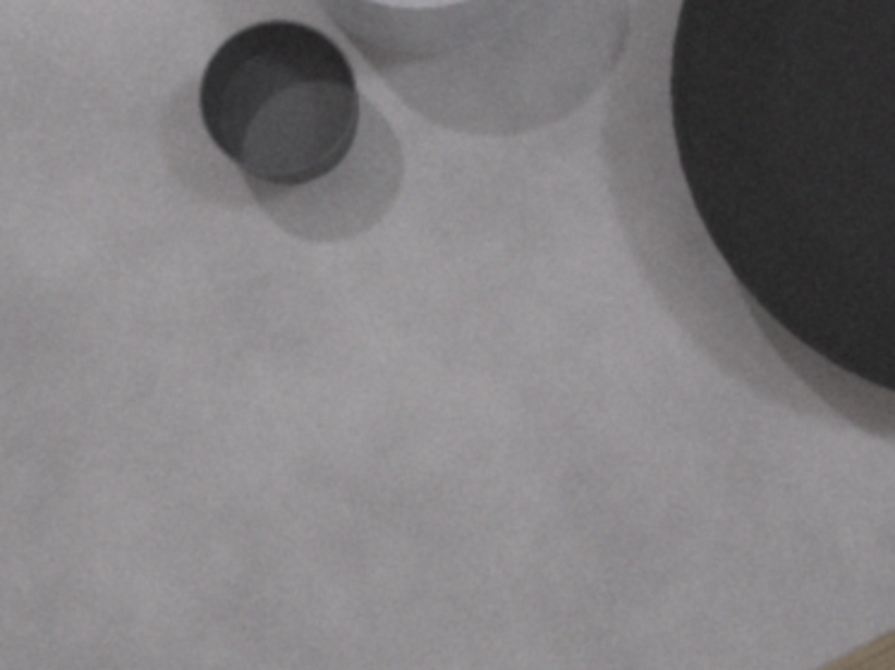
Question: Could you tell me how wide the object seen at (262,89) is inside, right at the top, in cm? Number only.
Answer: 5.8

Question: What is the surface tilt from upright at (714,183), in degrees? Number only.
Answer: 56

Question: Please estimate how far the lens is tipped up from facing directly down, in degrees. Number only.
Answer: 5

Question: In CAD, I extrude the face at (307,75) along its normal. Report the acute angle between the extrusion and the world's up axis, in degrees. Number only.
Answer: 0

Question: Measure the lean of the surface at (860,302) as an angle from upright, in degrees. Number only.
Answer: 61

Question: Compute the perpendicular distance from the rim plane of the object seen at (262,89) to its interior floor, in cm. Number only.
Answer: 2.3

